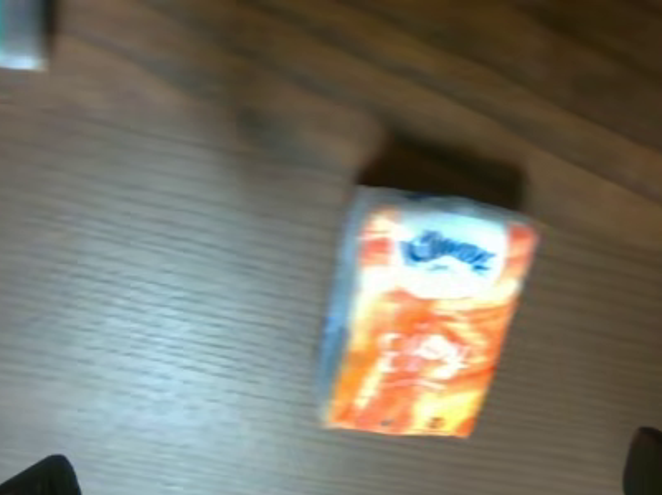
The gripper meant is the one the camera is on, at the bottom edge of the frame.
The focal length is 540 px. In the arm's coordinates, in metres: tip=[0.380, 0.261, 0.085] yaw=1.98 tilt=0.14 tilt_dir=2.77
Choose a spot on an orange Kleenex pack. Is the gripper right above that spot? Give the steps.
Orange Kleenex pack: at (435, 258)
Spot straight below the gripper: (310, 310)
Error right in the image ≈ 0.034 m
Error up in the image ≈ 0.025 m
Image right, in the arm's axes = (cos(yaw), sin(yaw)) = (cos(1.98), sin(1.98)) = (-0.398, 0.917)
Image up, in the arm's axes = (-sin(yaw), cos(yaw)) = (-0.917, -0.398)
Move = error right × image right + error up × image up = 0.034 × (-0.398, 0.917) + 0.025 × (-0.917, -0.398) = (-0.036, 0.021) m
New position = tip + move = (0.380, 0.261) + (-0.036, 0.021) = (0.344, 0.282) m
Distance to move = √((-0.036)² + 0.021²) = 0.042 m
Lined up (within 0.02 m)? 0.042 ≥ 0.02, so no
